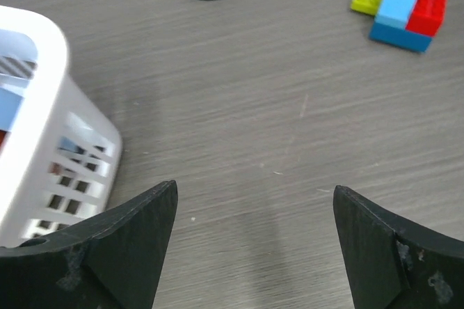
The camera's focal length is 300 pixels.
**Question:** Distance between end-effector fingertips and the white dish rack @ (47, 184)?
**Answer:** roughly 148 mm

